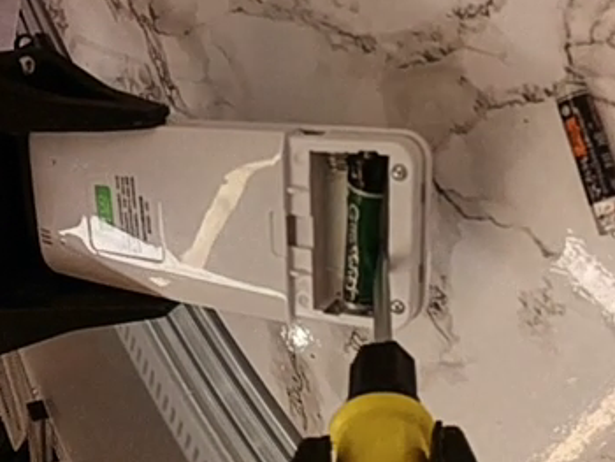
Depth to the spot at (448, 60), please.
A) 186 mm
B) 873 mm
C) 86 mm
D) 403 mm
A
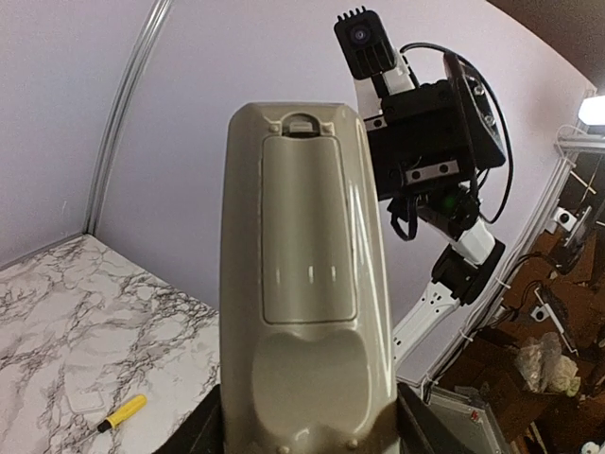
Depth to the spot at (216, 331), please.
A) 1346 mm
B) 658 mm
B
